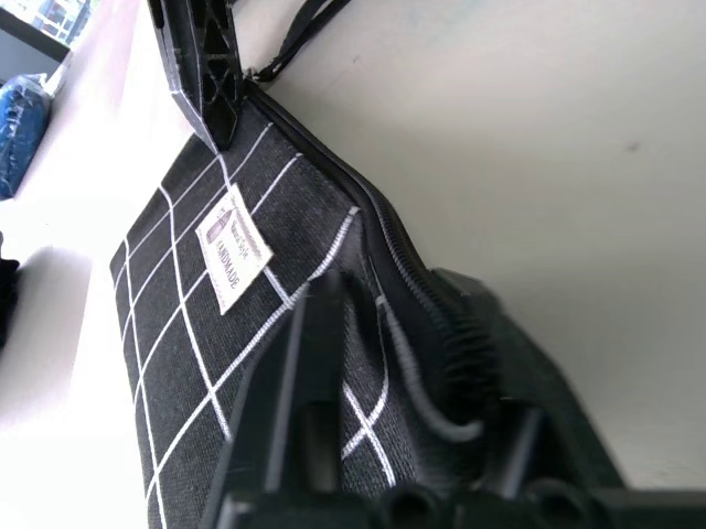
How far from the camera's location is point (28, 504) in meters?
0.242

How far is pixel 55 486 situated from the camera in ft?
0.741

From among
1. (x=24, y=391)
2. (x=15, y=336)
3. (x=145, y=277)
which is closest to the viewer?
(x=145, y=277)

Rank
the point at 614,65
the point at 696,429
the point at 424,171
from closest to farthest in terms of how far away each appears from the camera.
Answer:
1. the point at 696,429
2. the point at 614,65
3. the point at 424,171

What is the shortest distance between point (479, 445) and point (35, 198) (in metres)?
0.575

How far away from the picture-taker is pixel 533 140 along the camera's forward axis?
0.353 ft

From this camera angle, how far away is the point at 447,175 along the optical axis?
121 millimetres

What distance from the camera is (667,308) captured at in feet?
0.262

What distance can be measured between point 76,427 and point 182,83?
0.188 meters

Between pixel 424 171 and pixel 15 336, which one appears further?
pixel 15 336

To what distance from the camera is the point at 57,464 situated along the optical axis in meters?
0.232

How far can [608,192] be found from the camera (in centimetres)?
9.3

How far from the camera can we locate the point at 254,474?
2.40 inches

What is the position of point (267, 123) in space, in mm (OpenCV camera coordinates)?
(-32, -54, 164)

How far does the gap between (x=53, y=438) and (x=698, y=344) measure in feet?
0.994

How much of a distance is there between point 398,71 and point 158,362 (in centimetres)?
13.2

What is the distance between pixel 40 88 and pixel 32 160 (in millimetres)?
95

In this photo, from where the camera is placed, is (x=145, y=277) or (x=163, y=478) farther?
(x=145, y=277)

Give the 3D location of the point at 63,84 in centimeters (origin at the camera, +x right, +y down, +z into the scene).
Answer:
(-41.5, -26.2, 61.8)

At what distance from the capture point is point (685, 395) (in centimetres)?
7.5

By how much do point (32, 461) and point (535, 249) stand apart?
0.308m

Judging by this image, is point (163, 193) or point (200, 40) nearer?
point (200, 40)

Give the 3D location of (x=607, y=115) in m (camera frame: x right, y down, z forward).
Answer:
(0.058, -0.034, 0.097)
